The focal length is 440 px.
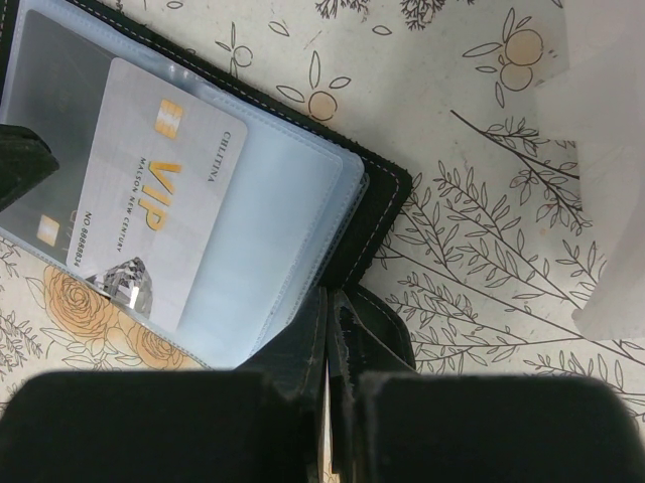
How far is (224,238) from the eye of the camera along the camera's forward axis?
0.15 metres

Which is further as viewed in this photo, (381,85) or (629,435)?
(381,85)

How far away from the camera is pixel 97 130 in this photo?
154 millimetres

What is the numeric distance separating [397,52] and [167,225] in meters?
0.10

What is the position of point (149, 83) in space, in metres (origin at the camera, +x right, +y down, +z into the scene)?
(-0.057, -0.052, 0.145)

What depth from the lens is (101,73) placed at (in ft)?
0.49

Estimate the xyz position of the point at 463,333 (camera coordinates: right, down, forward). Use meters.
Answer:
(0.047, 0.031, 0.145)

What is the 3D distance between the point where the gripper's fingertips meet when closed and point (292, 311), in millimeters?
13

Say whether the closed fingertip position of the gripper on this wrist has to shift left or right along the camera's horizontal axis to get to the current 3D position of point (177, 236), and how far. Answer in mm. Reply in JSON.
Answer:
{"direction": "left", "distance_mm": 53}

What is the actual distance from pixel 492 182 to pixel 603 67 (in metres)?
0.04

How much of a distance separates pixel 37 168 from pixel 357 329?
0.12 meters

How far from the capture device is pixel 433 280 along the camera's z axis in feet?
0.47

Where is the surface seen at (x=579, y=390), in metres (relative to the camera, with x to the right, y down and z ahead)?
(0.020, 0.011, 0.032)

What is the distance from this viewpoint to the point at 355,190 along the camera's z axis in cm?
13.5

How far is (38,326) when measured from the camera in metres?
0.20

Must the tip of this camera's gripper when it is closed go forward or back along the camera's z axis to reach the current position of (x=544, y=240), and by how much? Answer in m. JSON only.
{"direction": "back", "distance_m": 0.018}

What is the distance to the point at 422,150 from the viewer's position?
0.443ft

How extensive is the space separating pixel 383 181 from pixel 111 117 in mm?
96

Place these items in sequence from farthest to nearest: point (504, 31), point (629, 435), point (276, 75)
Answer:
point (276, 75), point (504, 31), point (629, 435)

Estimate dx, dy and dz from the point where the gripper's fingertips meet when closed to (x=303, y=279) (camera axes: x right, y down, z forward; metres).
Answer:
(-0.008, -0.007, -0.003)

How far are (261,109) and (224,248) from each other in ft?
0.16

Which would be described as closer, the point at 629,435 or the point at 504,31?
the point at 629,435

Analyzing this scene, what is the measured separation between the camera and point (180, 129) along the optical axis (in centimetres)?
14.4

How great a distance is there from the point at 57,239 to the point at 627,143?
19.8 cm

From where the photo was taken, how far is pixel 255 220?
0.14m

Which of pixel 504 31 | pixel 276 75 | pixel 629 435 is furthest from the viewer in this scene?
pixel 276 75
